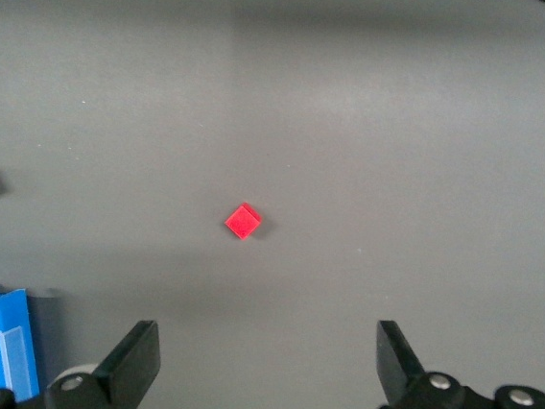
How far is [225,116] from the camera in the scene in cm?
53.8

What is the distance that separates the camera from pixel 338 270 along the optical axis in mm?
563

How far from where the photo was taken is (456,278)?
0.56m

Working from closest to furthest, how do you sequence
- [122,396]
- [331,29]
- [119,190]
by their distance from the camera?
[122,396], [331,29], [119,190]

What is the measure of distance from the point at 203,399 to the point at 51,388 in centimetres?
55.6

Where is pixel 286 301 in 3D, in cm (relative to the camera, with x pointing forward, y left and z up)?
(57.2, -2.2, -15.0)

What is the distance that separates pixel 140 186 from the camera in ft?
1.82

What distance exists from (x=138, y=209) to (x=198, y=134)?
0.14 m

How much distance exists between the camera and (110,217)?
0.56 meters

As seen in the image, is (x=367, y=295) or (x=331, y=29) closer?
(x=331, y=29)

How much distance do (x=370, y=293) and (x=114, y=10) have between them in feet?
1.82

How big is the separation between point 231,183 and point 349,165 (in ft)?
0.57

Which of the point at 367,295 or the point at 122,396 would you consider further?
the point at 367,295

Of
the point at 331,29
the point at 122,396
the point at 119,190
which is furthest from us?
the point at 119,190

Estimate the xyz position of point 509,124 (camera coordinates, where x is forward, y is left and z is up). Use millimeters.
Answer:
(525, -346, 117)

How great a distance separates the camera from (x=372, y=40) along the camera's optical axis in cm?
51.6

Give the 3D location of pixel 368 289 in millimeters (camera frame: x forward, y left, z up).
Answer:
(565, -148, -130)

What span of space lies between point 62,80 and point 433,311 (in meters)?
0.65

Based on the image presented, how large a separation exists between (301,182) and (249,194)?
0.08m

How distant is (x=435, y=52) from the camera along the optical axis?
51.5cm

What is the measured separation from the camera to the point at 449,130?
1.736ft

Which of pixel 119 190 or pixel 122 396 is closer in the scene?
pixel 122 396

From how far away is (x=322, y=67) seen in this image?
52.4 centimetres
